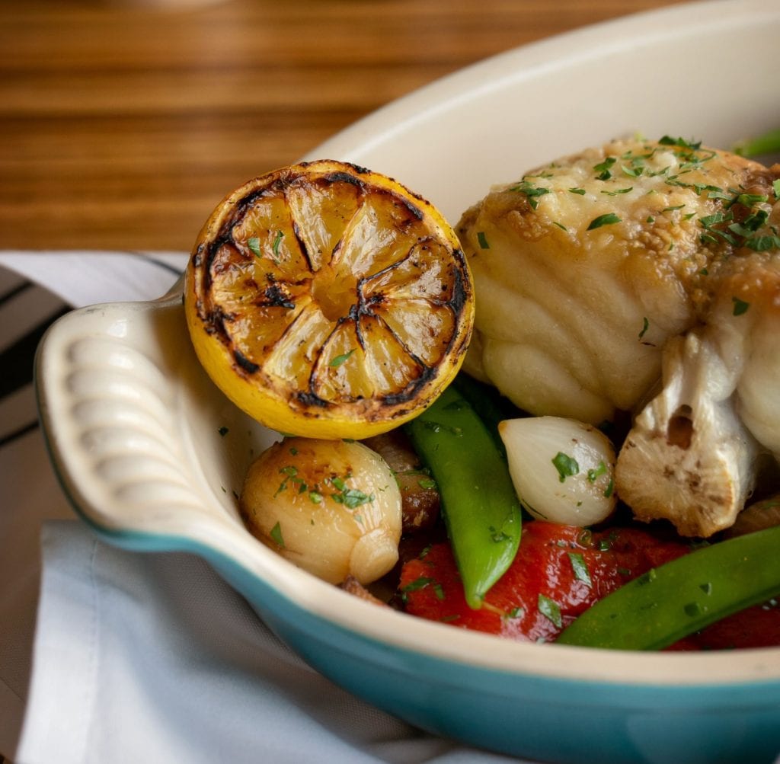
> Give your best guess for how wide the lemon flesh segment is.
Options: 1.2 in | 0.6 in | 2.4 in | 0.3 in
2.4 in
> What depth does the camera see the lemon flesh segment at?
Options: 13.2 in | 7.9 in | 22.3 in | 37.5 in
13.2 in
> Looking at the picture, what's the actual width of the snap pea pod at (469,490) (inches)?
0.6 in
